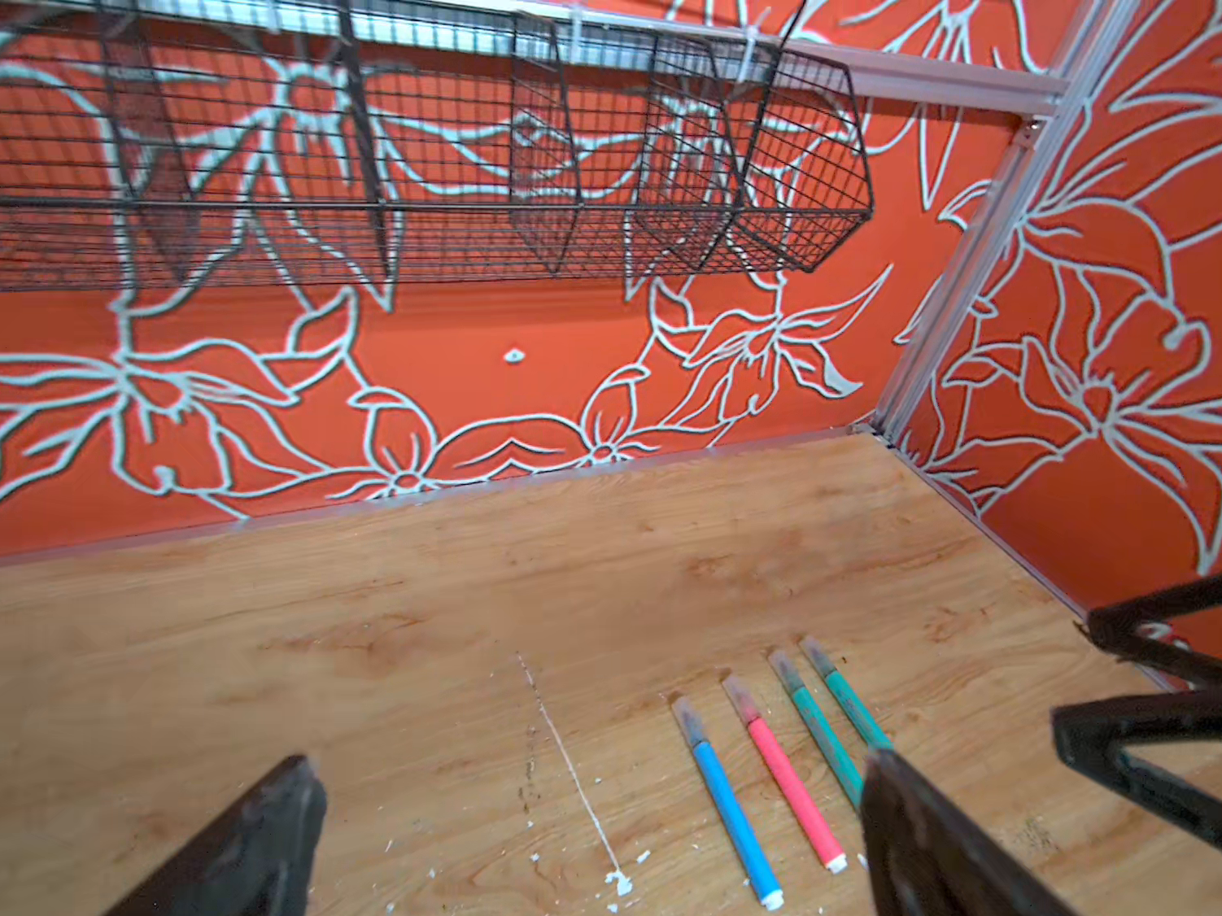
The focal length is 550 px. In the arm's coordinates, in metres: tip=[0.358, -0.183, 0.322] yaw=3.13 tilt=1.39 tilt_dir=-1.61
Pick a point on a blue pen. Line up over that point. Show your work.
Blue pen: pixel (734, 818)
Where the gripper would land: below the picture
Gap right in the picture ≈ 0.142 m
Gap up in the picture ≈ 0.119 m
Picture right, in the arm's axes = (cos(yaw), sin(yaw)) = (cos(3.13), sin(3.13)) = (-1.000, 0.012)
Picture up, in the arm's axes = (-sin(yaw), cos(yaw)) = (-0.012, -1.000)
Move = gap right × picture right + gap up × picture up = 0.142 × (-1.000, 0.012) + 0.119 × (-0.012, -1.000) = (-0.143, -0.117) m
Goal = tip + move = (0.358, -0.183) + (-0.143, -0.117) = (0.215, -0.300) m
Length of the move = √((-0.143)² + (-0.117)²) = 0.185 m
Lined up to begin with (within 0.02 m)? 0.185 ≥ 0.02, so no
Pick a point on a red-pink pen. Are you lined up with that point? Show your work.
Red-pink pen: pixel (777, 761)
Where the gripper would land: below the picture
Gap right in the picture ≈ 0.183 m
Gap up in the picture ≈ 0.157 m
Picture right, in the arm's axes = (cos(yaw), sin(yaw)) = (cos(3.13), sin(3.13)) = (-1.000, 0.012)
Picture up, in the arm's axes = (-sin(yaw), cos(yaw)) = (-0.012, -1.000)
Move = gap right × picture right + gap up × picture up = 0.183 × (-1.000, 0.012) + 0.157 × (-0.012, -1.000) = (-0.185, -0.155) m
Goal = tip + move = (0.358, -0.183) + (-0.185, -0.155) = (0.173, -0.338) m
Length of the move = √((-0.185)² + (-0.155)²) = 0.241 m
Lined up (within 0.02 m)? 0.241 ≥ 0.02, so no
